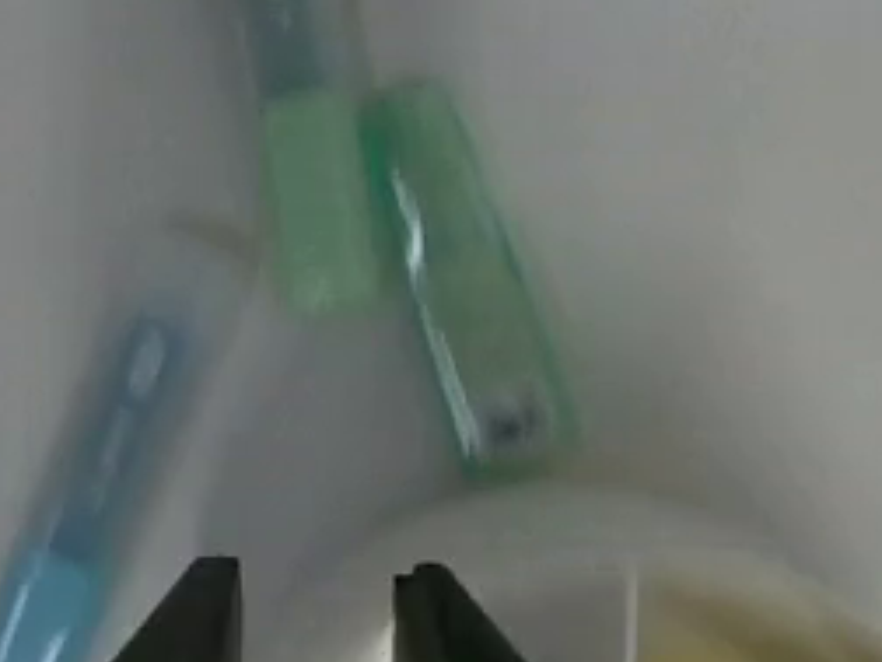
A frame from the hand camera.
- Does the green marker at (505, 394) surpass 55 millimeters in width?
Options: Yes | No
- No
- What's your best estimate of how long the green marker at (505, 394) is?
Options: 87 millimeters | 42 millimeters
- 87 millimeters
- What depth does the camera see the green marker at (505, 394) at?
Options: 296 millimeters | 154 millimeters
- 296 millimeters
